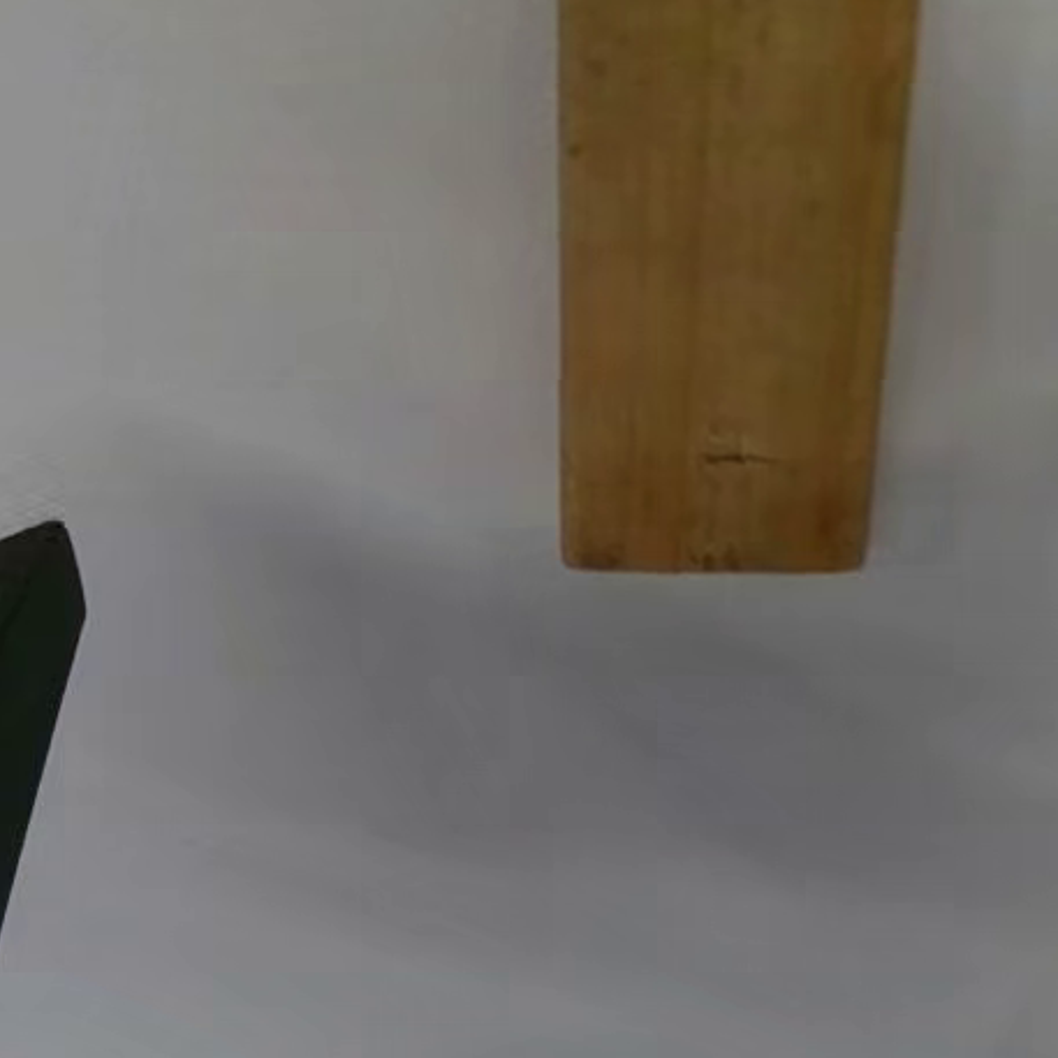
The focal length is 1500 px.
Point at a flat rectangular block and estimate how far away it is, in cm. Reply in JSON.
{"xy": [737, 225], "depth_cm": 12.6}
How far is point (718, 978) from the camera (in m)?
0.22
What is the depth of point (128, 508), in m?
0.19
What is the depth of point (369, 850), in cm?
21.4
